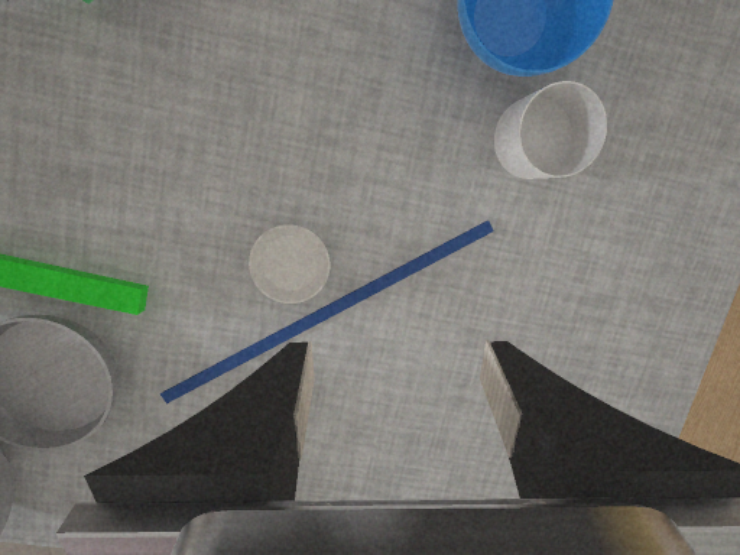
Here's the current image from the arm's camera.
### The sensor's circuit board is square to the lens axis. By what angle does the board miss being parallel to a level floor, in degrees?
About 13 degrees

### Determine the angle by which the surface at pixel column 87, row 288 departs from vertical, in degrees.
About 90 degrees

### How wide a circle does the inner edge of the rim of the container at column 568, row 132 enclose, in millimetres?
About 53 mm

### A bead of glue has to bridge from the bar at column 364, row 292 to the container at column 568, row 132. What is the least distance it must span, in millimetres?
About 36 mm

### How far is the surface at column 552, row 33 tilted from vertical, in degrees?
About 43 degrees

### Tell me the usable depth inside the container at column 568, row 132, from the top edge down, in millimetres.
About 36 mm

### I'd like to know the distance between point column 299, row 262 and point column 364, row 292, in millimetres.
About 51 mm

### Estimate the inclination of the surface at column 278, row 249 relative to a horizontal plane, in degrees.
About 1 degree

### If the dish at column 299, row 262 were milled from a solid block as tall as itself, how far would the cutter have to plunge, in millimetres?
About 7 mm

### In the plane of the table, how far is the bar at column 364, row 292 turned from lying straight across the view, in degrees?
About 28 degrees

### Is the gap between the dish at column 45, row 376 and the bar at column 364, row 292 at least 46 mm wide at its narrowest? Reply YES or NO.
NO

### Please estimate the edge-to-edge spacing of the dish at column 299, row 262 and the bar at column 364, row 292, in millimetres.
About 13 mm

